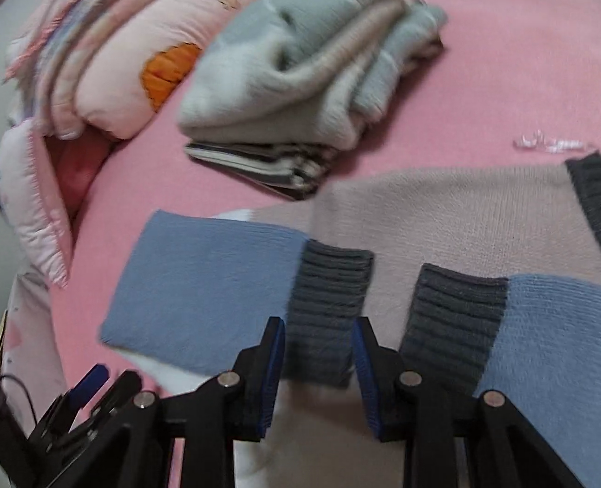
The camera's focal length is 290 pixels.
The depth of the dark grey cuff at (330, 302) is 14 cm.
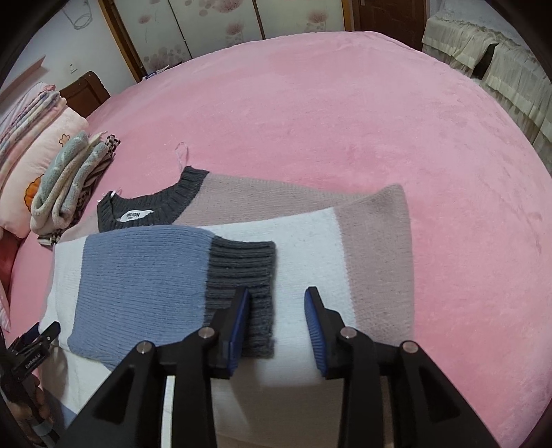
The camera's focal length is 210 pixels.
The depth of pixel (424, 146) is 15 cm.
